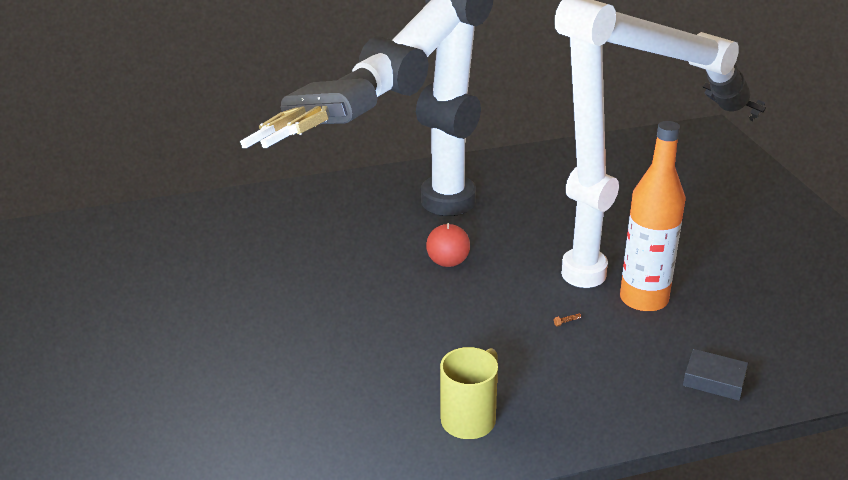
distance from the box at (715,374) to the mug at (469,401):
0.36 m
the box at (715,374) distance from lens:
1.33 m
farther object (point (336,163) | the bottle at (654,227)):
point (336,163)
viewer distance to the mug at (469,401):
1.23 m
